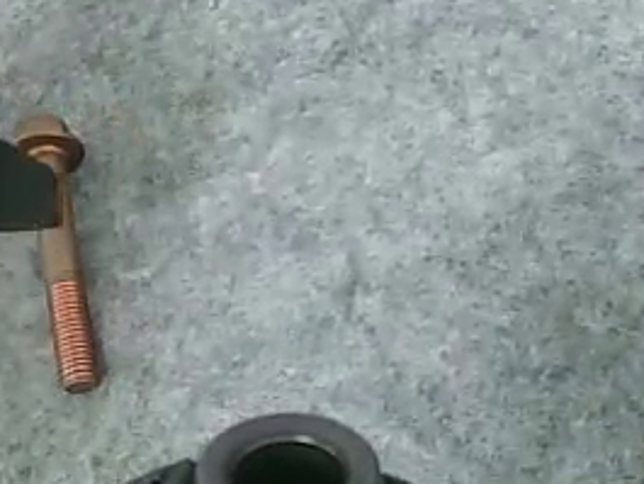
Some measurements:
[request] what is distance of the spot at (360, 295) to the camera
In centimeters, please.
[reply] 25.8 cm
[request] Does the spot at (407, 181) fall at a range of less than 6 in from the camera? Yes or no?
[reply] no
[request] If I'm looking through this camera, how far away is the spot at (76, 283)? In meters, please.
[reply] 0.277 m
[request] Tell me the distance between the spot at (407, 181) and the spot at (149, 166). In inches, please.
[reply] 2.8 in
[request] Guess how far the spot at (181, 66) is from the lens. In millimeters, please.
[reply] 308 mm
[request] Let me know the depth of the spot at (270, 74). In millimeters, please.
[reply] 296 mm
